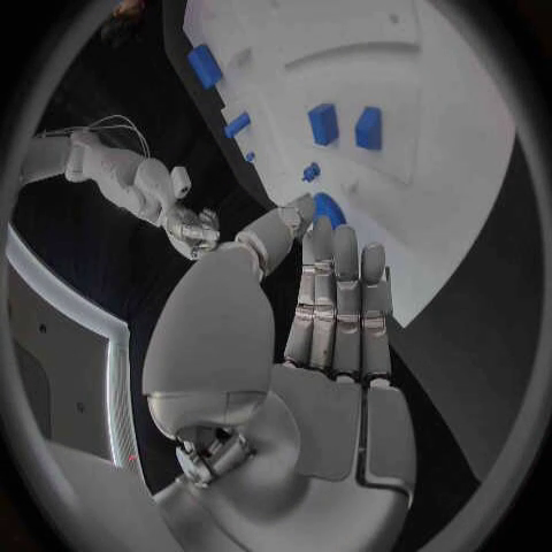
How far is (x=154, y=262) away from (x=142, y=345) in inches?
26.20

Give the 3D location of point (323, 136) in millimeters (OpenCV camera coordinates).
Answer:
(31, -80, 92)

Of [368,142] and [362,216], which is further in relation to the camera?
[362,216]

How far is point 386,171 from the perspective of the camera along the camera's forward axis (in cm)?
8.7

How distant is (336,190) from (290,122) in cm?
8.0

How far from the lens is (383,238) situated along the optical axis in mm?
145

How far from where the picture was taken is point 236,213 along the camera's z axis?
1005mm

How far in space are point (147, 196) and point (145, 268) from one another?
146.1 cm

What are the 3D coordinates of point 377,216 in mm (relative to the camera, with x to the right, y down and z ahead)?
(96, -48, 133)

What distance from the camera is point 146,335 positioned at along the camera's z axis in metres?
1.114

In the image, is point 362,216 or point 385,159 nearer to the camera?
point 385,159

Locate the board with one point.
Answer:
[437,207]

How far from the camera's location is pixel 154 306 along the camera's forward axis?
1.189m

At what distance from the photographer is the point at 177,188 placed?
26.8cm

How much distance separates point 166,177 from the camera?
0.830 ft

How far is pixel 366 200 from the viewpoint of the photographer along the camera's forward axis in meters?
0.133

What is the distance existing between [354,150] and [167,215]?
35.5cm

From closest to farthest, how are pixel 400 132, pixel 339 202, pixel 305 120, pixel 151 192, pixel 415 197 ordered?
pixel 400 132 → pixel 415 197 → pixel 305 120 → pixel 339 202 → pixel 151 192
